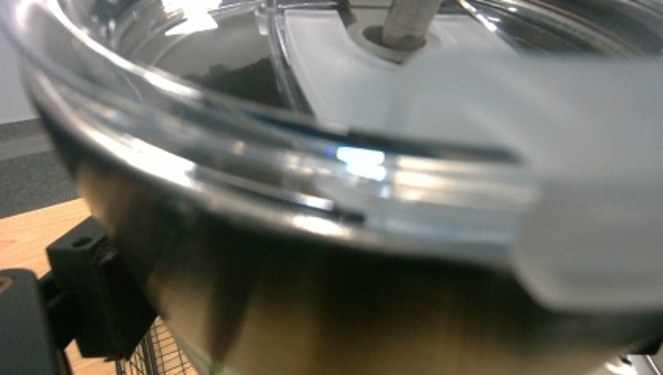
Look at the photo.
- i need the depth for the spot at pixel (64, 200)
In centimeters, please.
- 120.3 centimeters
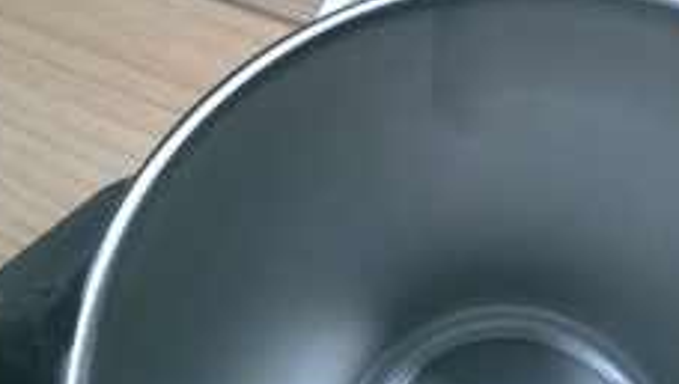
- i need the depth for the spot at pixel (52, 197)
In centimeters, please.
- 21.2 centimeters
